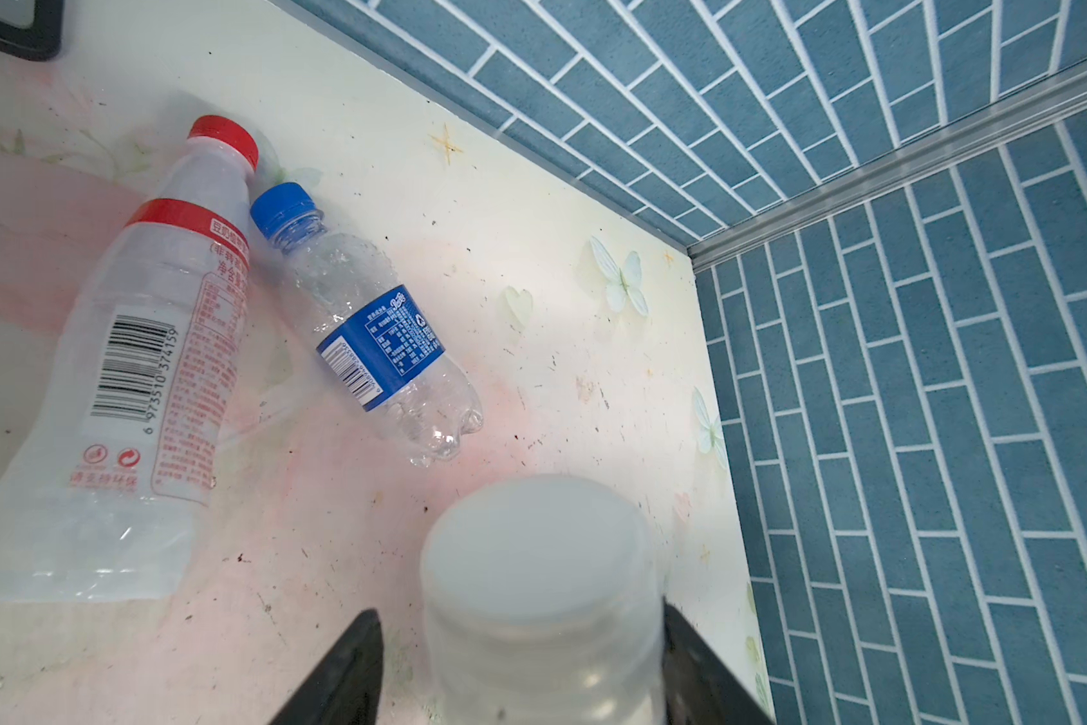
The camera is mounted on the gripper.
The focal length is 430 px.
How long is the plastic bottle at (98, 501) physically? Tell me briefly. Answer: close to 0.201 m
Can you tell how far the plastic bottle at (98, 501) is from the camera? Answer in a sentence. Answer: The depth is 0.135 m.
